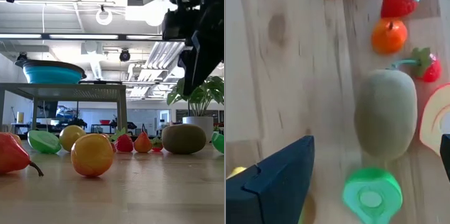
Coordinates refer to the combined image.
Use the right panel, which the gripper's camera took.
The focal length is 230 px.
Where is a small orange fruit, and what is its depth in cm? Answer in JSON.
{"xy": [389, 35], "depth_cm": 18.2}
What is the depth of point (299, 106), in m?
0.213
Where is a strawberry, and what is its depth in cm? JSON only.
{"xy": [428, 66], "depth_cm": 18.8}
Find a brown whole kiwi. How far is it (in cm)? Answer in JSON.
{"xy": [385, 114], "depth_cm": 16.8}
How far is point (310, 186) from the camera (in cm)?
21.1
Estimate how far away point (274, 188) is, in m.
0.065
